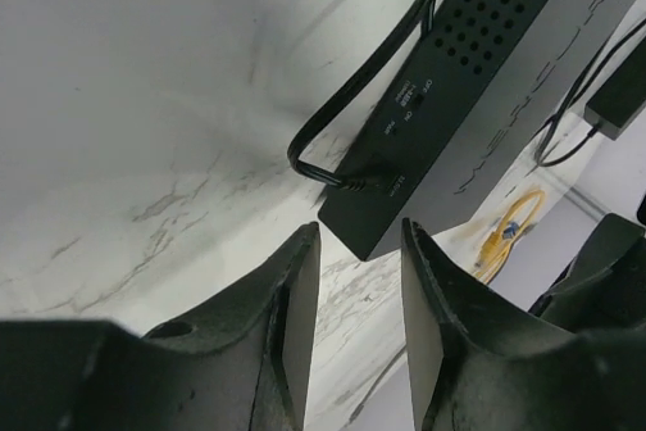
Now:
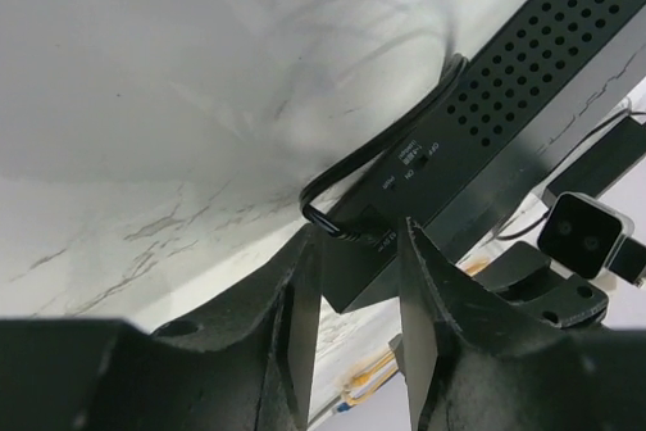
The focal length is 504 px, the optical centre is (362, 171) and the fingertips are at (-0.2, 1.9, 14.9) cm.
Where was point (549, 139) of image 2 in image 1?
[554, 55]
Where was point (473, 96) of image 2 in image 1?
[458, 25]
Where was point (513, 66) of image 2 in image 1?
out of view
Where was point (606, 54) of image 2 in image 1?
out of view
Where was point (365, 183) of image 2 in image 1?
[368, 132]
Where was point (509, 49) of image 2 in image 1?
out of view
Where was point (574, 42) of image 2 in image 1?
out of view
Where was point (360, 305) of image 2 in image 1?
[384, 251]
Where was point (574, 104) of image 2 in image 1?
[573, 14]
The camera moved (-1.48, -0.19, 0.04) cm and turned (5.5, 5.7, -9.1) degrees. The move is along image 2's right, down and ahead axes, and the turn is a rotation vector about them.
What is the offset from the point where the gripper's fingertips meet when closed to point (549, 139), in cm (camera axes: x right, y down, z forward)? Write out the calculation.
In image 1: (554, 55)
Lens distortion: small
With the camera's turn undone = (554, 55) rotated by (-5.5, -5.7, 9.1) degrees = (508, 134)
Disparity in x = 508 − 549 = -41 px
Pixels from centre = 508 − 362 = 146 px
Depth = (focal length × move right − pixels from centre × move ahead) / disparity = (504 × (-1.48) − 146 × 0.04) / (-41) = (-745.92 − 5.84) / (-41) = -751.76 / (-41) = 18.3 cm
Right of the camera = (x − centre x) × depth / focal length = (549 − 362) × 18.3 / 504 = 6.8 cm
Down from the camera = (y − centre y) × depth / focal length = (139 − 171) × 18.3 / 504 = -1.2 cm
From the fingertips = (right, down, depth) − fingertips = (6.8, -1.2, 18.3) − (-0.2, 1.9, 14.9) = (7.0, -3.1, 3.4) cm
Between the fingers? no
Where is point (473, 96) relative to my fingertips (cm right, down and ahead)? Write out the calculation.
In image 1: (458, 25)
Lens distortion: small
With the camera's turn undone = (458, 25) rotated by (-5.5, -5.7, 9.1) degrees = (423, 90)
Disparity in x = 423 − 473 = -50 px
Pixels from centre = 423 − 362 = 61 px
Depth = (focal length × move right − pixels from centre × move ahead) / disparity = (504 × (-1.48) − 61 × 0.04) / (-50) = (-745.92 − 2.44) / (-50) = -748.36 / (-50) = 15.0 cm
Right of the camera = (x − centre x) × depth / focal length = (473 − 362) × 15.0 / 504 = 3.3 cm
Down from the camera = (y − centre y) × depth / focal length = (96 − 171) × 15.0 / 504 = -2.2 cm
From the fingertips = (right, down, depth) − fingertips = (3.3, -2.2, 15.0) − (-0.2, 1.9, 14.9) = (3.5, -4.1, 0.1) cm
Between the fingers? no
